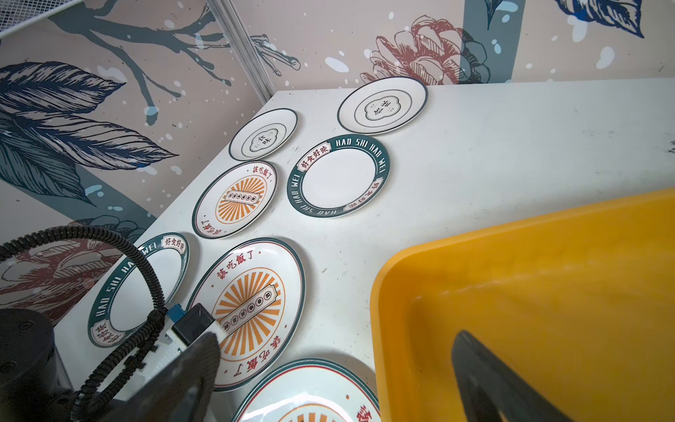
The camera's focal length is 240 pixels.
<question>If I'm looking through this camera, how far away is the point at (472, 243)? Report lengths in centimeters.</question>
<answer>21.5</answer>
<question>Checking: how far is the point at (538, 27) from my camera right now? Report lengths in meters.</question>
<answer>0.368</answer>
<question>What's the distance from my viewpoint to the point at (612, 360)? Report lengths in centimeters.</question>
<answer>18.8</answer>
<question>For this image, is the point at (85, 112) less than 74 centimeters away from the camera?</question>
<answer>yep</answer>
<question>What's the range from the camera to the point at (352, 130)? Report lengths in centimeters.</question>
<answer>47.1</answer>
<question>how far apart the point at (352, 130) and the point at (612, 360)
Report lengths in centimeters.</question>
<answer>42.6</answer>
